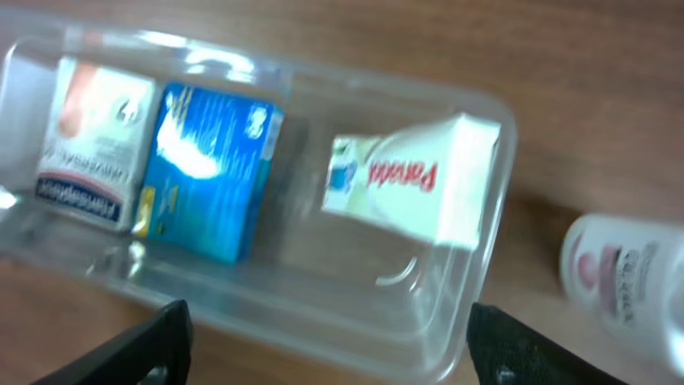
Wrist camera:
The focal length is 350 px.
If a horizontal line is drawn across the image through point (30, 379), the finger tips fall above it.
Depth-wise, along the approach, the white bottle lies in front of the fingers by 6.8 centimetres.
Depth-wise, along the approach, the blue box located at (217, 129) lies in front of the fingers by 15.5 centimetres.
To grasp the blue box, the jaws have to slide left.
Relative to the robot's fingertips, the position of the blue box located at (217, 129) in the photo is higher.
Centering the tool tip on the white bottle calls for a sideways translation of 13.6 centimetres to the right.
